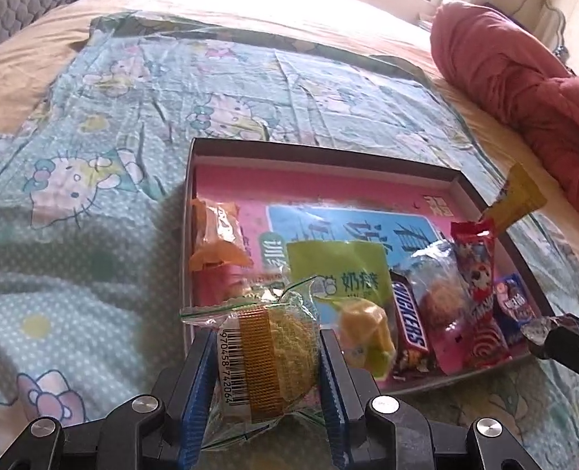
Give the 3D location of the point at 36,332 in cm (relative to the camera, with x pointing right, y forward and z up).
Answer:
(-14.6, 15.7, -5.6)

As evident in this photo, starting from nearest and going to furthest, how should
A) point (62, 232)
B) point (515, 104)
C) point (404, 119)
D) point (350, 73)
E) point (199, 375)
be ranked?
point (199, 375)
point (62, 232)
point (404, 119)
point (350, 73)
point (515, 104)

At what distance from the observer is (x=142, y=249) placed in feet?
0.738

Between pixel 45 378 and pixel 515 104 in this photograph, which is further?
pixel 515 104

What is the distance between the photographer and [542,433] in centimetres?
19.2

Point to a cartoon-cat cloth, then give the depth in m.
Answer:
[51,213], 0.211 m

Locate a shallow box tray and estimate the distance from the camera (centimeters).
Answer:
(322, 156), 32.7 centimeters

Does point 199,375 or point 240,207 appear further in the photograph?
point 240,207

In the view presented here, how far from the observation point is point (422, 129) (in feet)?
1.665

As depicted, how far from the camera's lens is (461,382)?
0.702 feet

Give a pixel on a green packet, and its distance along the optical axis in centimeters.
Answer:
[344, 274], 21.2 centimeters

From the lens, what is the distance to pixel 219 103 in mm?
393

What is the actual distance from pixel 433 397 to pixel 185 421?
19.1cm

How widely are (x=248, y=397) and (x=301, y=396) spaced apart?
1.7 cm

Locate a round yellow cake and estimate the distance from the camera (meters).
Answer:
[271,359], 0.100 meters

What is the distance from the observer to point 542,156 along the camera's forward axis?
2.174 ft

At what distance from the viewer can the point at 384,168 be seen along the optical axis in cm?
35.1

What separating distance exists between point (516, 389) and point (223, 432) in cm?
24.6

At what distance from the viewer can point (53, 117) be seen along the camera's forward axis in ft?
0.972

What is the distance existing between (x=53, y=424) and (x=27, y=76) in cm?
48.1

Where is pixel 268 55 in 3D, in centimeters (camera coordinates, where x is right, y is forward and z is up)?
(-3.2, 54.3, 31.0)

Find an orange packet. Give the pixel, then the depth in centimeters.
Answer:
(215, 235), 22.0 centimeters
